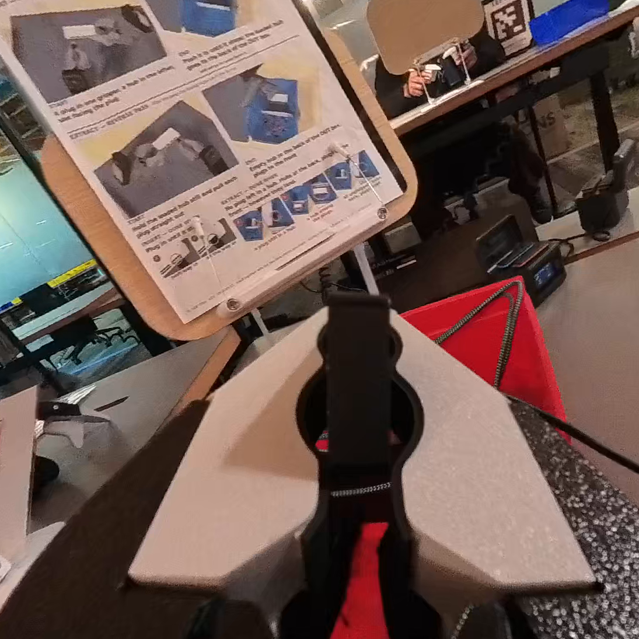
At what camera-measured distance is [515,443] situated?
3.19 inches

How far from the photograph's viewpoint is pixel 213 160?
19.70 inches

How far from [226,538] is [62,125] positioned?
1.643ft

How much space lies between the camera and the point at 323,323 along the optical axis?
120 millimetres

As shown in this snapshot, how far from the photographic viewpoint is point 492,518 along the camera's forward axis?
0.067 meters

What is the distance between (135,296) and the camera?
47.0 centimetres

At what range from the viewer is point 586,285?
513mm

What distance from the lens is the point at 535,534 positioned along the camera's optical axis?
6.4 centimetres

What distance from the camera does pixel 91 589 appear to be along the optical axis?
0.203 feet

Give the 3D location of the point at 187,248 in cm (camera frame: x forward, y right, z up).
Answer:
(48.4, -12.6, 6.5)

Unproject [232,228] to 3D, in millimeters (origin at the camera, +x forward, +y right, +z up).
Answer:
(497, -84, 88)

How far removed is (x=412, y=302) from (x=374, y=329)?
58.7 centimetres

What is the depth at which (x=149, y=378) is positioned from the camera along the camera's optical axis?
0.833 meters

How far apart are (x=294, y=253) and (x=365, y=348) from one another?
0.426 meters

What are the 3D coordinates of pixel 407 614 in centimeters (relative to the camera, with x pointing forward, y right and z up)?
(24.5, 5.0, -16.6)
